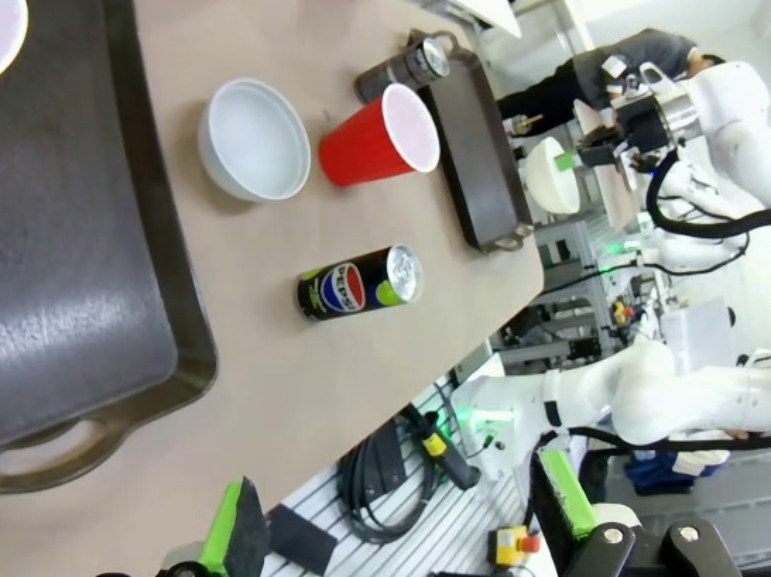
| the silver-topped can located at (377, 280) grip opening | 1.9 inches |
| camera-to-bowl located at (252, 138) distance | 18.8 inches |
| the silver-topped can located at (377, 280) distance from viewpoint | 17.0 inches |
